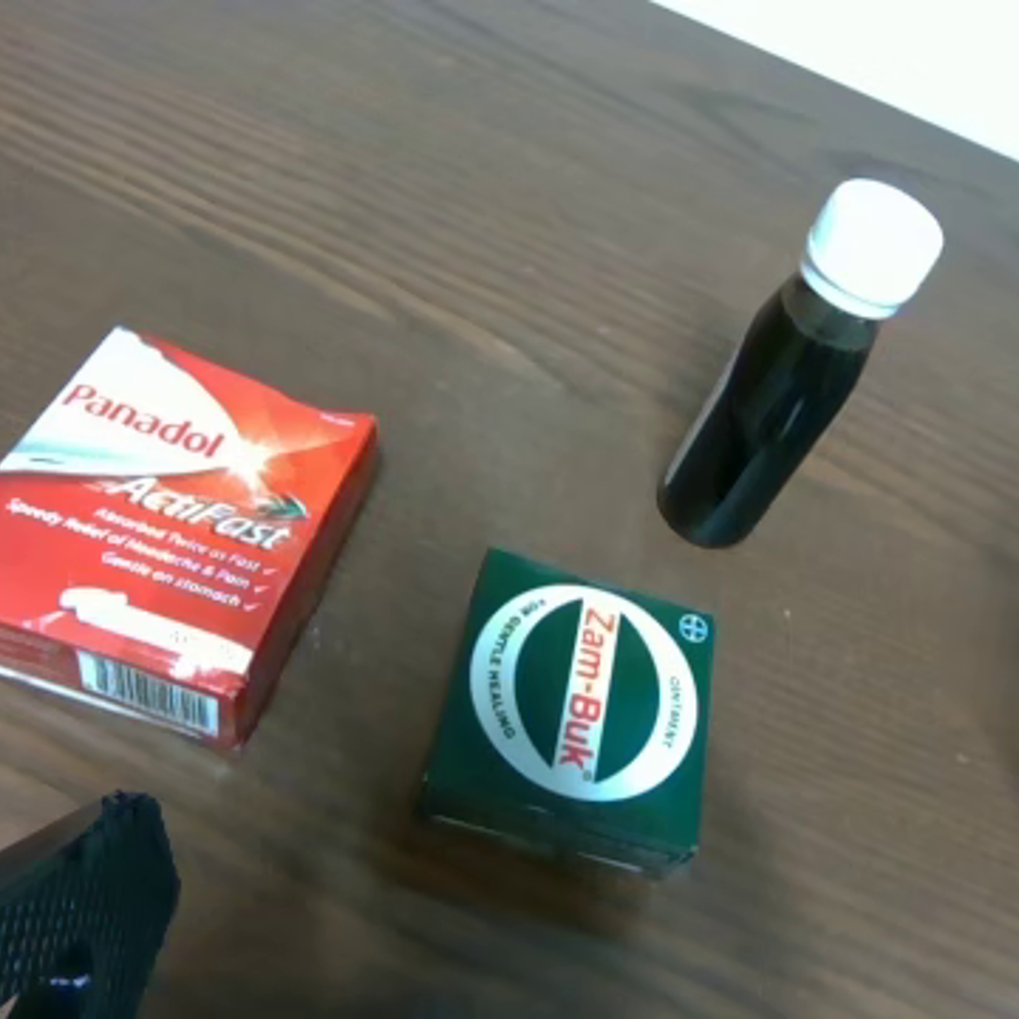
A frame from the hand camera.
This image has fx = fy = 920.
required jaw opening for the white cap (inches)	1.2
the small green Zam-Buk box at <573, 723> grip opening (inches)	2.4
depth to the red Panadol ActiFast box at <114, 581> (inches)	7.6
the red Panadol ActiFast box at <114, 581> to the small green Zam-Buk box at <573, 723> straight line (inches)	4.1
